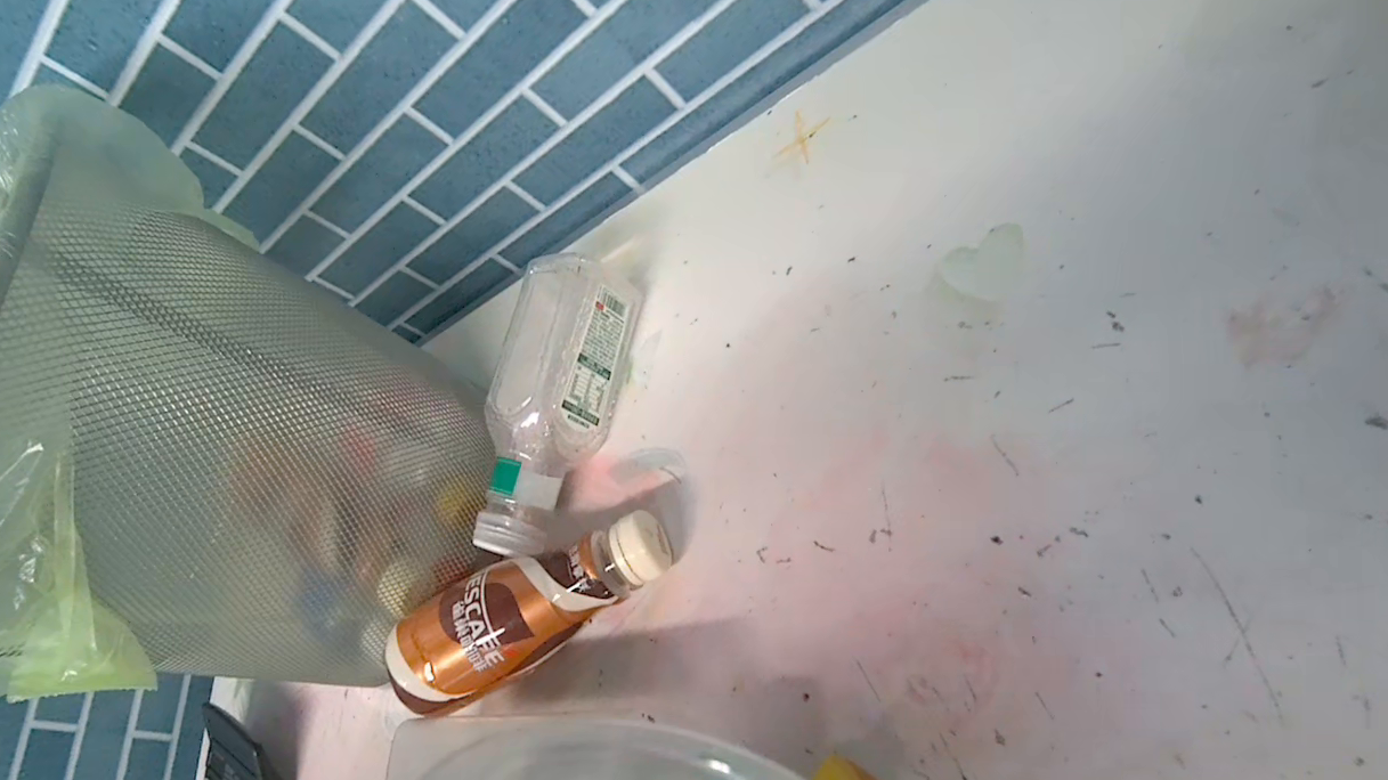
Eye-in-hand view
Give me a length estimate for the brown bottle.
a: 0.166 metres
b: 0.669 metres
c: 0.082 metres
d: 0.333 metres
-> a
To pick up the brown bottle, how wide is it across?
a: 0.084 metres
b: 0.030 metres
c: 0.050 metres
-> c
How far from the camera would you say the brown bottle is?
a: 0.390 metres
b: 0.790 metres
c: 1.603 metres
d: 0.192 metres
-> a
